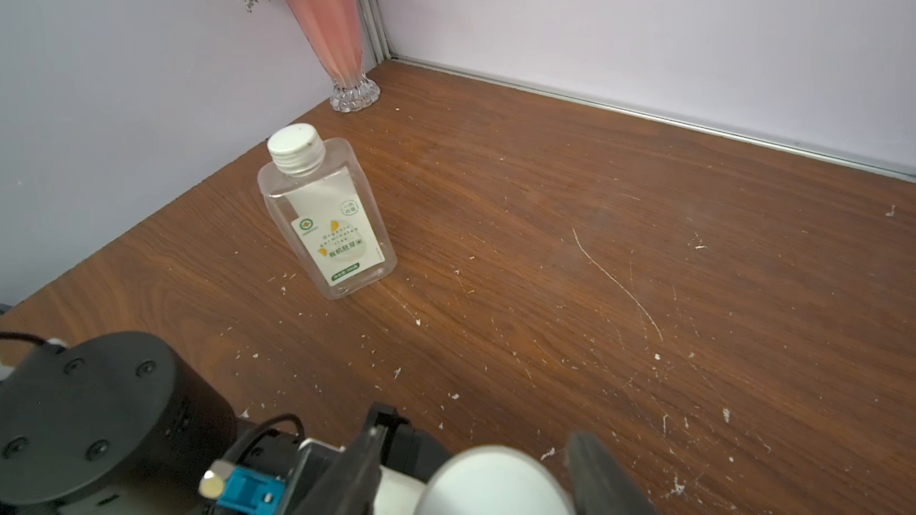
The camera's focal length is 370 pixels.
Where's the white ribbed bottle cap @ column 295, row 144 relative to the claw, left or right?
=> Left.
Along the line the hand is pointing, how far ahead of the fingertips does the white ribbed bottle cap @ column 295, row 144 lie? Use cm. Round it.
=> 24 centimetres.
